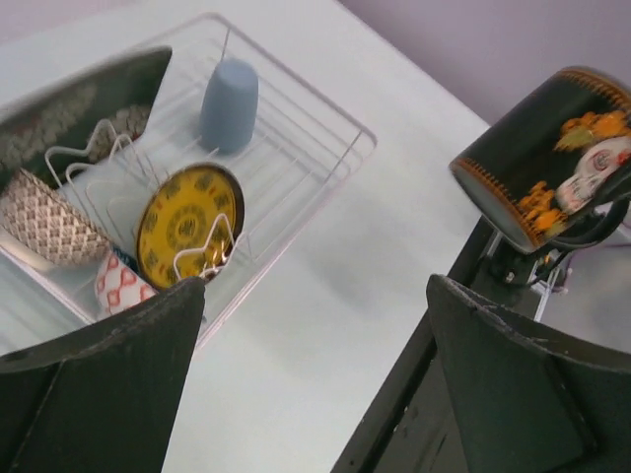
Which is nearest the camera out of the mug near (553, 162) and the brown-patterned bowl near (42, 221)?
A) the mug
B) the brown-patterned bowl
A) the mug
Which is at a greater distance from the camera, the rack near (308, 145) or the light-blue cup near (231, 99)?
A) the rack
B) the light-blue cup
A) the rack
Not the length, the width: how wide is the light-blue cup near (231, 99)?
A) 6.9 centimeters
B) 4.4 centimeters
A) 6.9 centimeters
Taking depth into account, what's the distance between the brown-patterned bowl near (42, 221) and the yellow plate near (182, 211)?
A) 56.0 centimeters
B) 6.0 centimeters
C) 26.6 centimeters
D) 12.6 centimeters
D) 12.6 centimeters
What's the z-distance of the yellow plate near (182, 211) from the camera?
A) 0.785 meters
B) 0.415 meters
B) 0.415 meters
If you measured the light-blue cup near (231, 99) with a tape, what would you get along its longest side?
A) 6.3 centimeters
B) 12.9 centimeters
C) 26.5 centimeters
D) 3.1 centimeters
B) 12.9 centimeters
